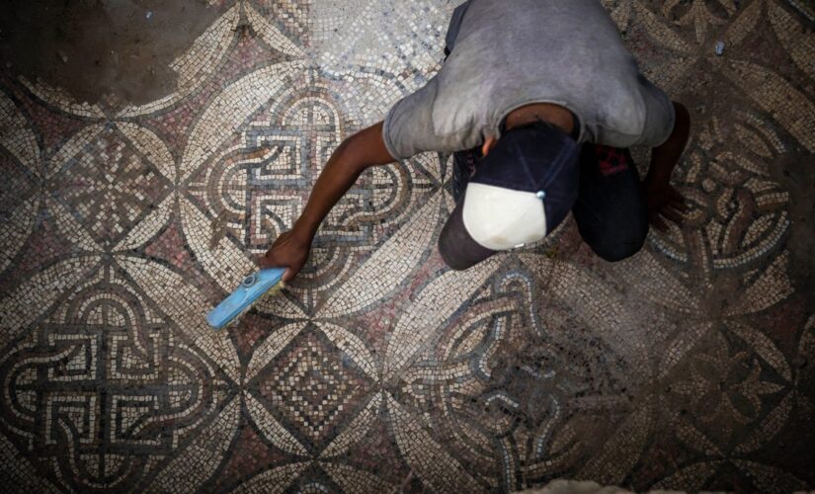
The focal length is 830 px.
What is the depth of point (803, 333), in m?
1.800
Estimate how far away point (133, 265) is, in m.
1.789
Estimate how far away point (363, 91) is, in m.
1.839
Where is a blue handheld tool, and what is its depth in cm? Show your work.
Position in the image: (246, 296)
Endpoints: (209, 324), (283, 268)
Apparent size = sqrt((283 - 209)**2 + (324 - 268)**2) = 93 px
True size ~ 19.0 cm
Distance from the camera = focal length * true size / apparent size = 830 * 19.0 / 93 = 169.6 cm
